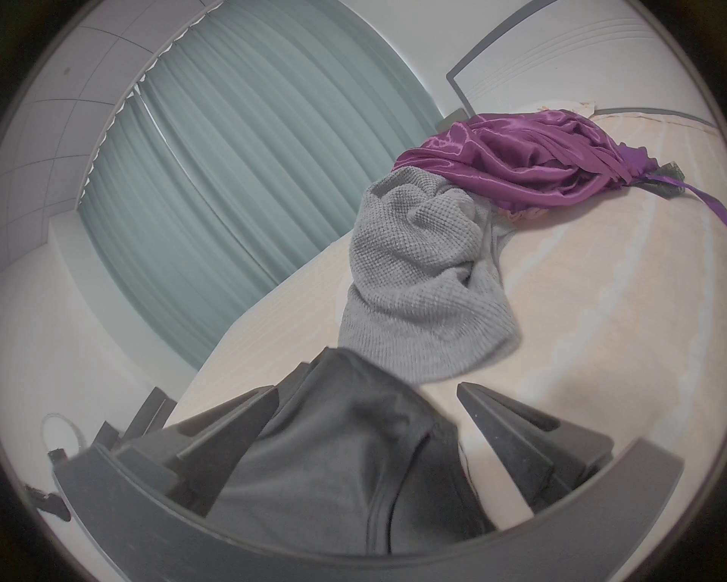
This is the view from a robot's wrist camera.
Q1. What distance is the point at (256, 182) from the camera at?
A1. 1121mm.

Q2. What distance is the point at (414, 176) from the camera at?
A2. 158mm.

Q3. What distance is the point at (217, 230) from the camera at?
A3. 1222mm.

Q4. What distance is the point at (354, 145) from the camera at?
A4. 1110mm.

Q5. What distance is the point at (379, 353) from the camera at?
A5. 141mm.

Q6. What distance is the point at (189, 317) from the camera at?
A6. 1498mm.

